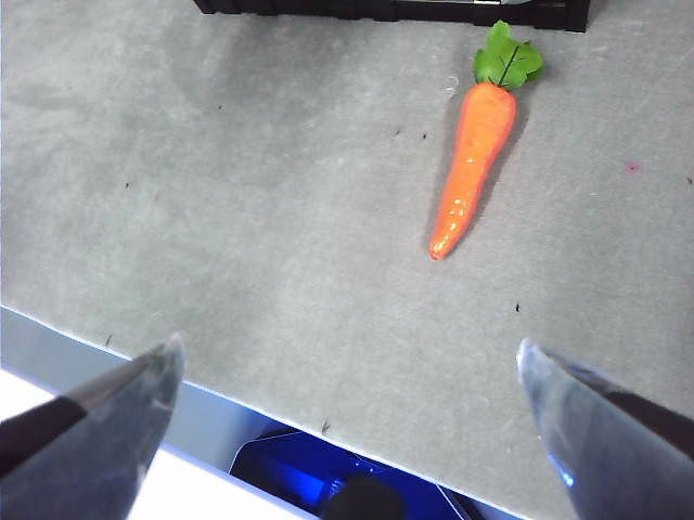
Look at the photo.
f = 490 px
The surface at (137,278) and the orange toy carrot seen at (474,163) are 31.2 centimeters apart.
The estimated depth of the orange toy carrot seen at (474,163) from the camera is 36.3 centimeters.
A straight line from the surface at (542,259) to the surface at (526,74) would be 13.9 centimeters long.
